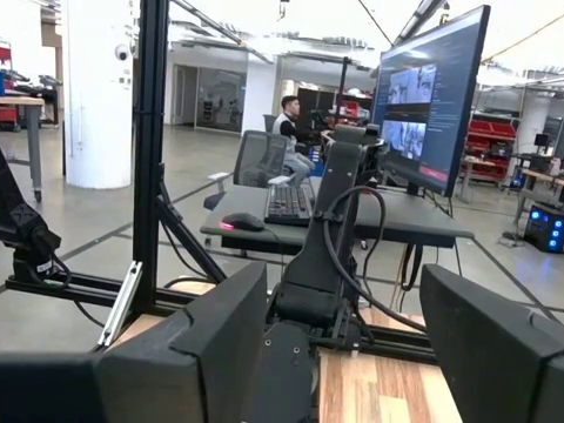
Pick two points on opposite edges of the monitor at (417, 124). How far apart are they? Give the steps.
True size: about 41.3 cm
Opposite edges: (407, 179), (436, 27)
Apparent size = sqrt((436 - 407)^2 + (179 - 27)^2) = 155 px
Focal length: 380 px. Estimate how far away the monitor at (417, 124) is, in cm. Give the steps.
Depth = focal length * true size / apparent size = 380 * 41.3 / 155 = 101.3 cm
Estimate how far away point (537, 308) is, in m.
3.010
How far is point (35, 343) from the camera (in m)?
1.793
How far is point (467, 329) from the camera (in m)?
0.081
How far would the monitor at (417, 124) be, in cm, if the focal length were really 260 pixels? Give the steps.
Depth = focal length * true size / apparent size = 260 * 41.3 / 155 = 69.3 cm
